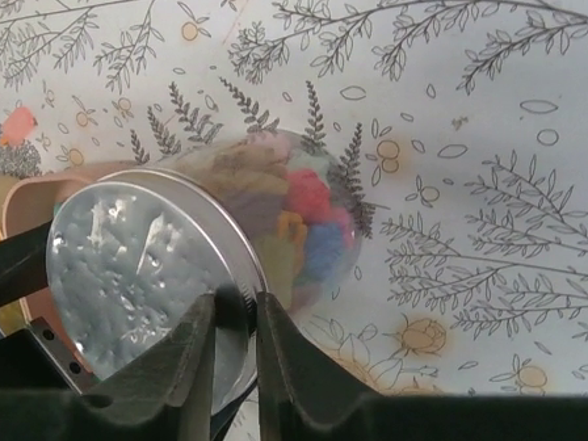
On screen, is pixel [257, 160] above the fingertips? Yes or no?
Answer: Yes.
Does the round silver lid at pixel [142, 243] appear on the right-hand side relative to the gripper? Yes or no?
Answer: No.
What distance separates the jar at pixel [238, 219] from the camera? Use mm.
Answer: 152
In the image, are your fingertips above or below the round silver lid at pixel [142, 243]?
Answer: Below.
